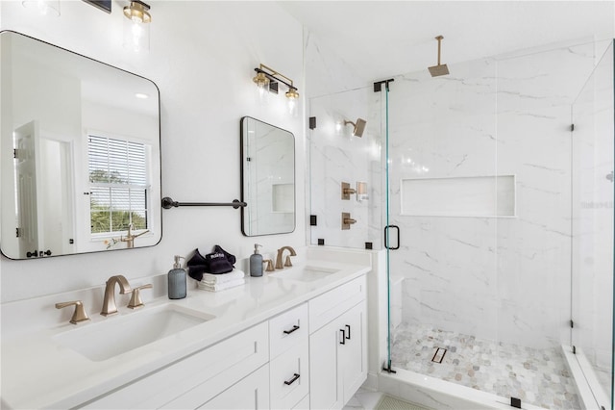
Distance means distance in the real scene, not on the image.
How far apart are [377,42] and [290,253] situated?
1.88m

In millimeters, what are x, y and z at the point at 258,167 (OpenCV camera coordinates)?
(-306, -233, 2059)

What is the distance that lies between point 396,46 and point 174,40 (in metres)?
1.93

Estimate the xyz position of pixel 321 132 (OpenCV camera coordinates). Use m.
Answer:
(0.11, -0.58, 2.60)

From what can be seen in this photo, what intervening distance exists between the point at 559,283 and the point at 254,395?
7.46 ft

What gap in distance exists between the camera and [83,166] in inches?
47.6

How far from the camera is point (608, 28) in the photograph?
2.43m

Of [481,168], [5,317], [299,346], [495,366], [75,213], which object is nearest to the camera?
[5,317]

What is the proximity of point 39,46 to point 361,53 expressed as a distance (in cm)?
241

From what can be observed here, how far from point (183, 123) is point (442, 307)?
7.80 ft

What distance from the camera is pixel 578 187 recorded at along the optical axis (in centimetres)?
215

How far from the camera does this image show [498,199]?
261cm

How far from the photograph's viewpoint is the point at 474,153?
2801mm

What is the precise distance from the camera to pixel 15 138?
3.44ft

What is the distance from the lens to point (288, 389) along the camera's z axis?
1419 millimetres

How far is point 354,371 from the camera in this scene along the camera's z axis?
6.70 feet

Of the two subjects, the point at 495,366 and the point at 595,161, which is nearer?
the point at 595,161

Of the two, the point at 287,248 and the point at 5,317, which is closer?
the point at 5,317

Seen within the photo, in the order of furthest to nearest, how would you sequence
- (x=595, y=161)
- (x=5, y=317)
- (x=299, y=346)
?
(x=595, y=161) → (x=299, y=346) → (x=5, y=317)

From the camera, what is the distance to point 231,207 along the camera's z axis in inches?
72.9

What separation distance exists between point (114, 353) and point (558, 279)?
273 centimetres

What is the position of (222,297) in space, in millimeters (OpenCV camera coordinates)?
(-379, 413, 1455)

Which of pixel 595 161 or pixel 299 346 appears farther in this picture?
pixel 595 161
